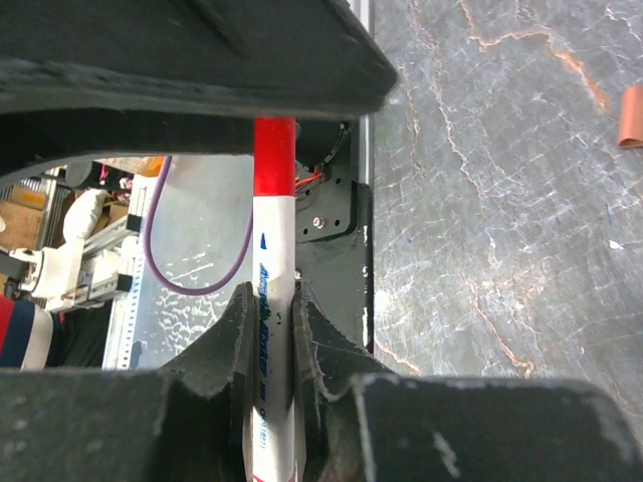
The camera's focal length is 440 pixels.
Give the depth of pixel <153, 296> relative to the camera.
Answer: About 639 mm
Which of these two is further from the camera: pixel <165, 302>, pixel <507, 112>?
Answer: Pixel <165, 302>
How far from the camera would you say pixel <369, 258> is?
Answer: About 363 mm
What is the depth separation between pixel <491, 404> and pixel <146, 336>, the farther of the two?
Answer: About 589 mm
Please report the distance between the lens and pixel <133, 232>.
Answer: About 740 mm
